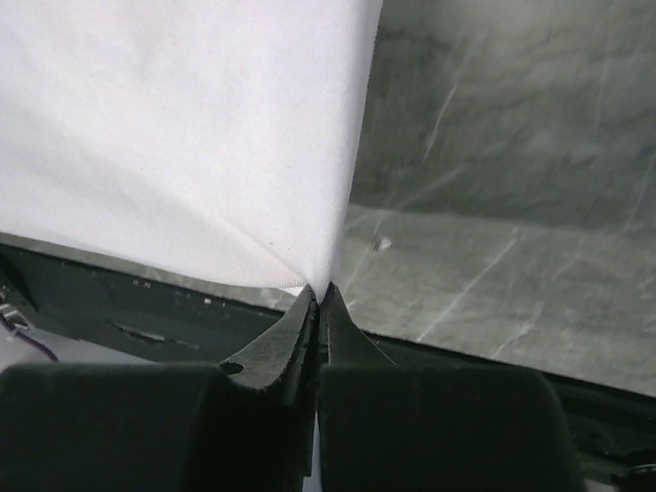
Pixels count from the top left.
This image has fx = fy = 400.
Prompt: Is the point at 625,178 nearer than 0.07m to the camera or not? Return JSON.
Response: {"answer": false}

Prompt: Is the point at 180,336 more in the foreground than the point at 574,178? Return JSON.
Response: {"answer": false}

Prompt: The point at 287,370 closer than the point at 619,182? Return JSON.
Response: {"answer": true}

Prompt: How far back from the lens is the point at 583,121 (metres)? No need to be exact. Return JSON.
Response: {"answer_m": 0.13}

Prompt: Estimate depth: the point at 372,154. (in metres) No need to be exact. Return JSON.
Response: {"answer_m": 0.16}

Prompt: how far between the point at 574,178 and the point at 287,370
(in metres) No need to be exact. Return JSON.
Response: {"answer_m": 0.12}

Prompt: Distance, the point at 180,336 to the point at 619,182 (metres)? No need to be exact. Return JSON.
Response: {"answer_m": 0.31}

